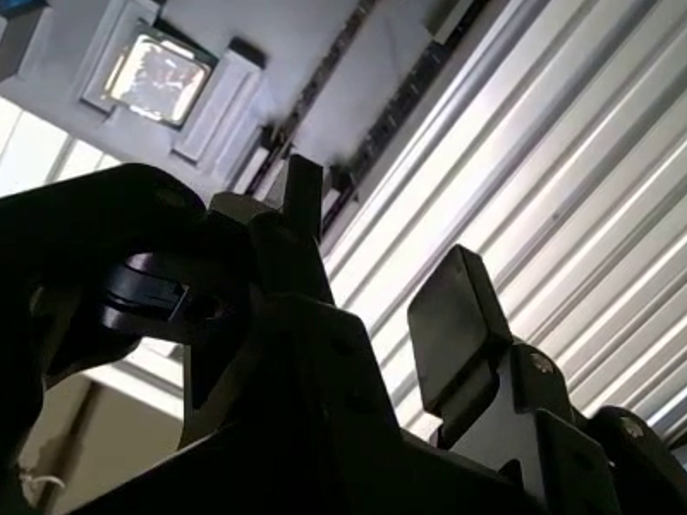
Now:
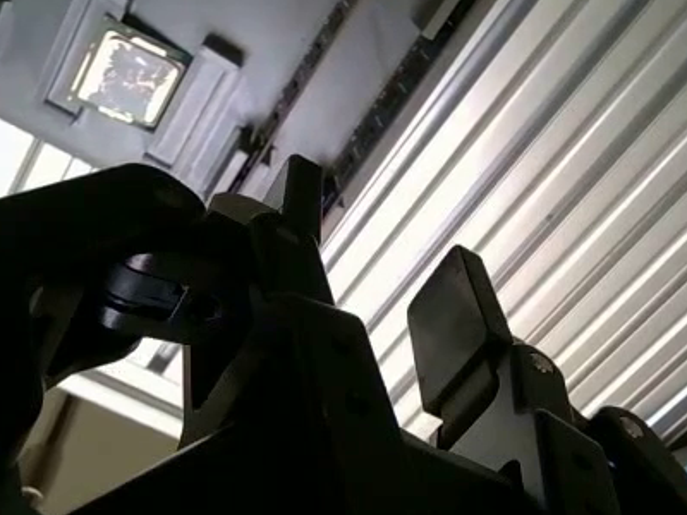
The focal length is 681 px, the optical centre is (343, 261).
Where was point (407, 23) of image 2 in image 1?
[420, 28]
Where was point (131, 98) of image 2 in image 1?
[160, 98]
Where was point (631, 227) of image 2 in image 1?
[635, 226]
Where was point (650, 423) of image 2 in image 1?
[651, 421]
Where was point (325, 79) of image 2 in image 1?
[342, 81]
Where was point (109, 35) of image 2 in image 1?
[141, 38]
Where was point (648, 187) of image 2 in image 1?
[651, 187]
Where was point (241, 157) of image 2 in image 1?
[262, 153]
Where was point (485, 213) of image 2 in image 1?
[494, 211]
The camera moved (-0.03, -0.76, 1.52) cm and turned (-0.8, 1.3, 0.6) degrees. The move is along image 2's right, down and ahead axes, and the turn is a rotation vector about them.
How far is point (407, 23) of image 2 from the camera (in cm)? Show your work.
Match in image 1: (420, 28)
Lens distortion: small
Without the rotation = (420, 28) rotated by (0.8, -1.3, -0.6) degrees = (402, 17)
Shift in y = 17 - 23 = -6 px, too small to triangulate
Depth ≈ 26.6 cm
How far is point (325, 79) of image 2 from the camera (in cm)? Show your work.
Match in image 1: (342, 81)
Lens distortion: small
Without the rotation = (342, 81) rotated by (0.8, -1.3, -0.6) degrees = (325, 71)
Shift in y = 71 - 79 = -8 px, too small to triangulate
Depth ≈ 27.5 cm
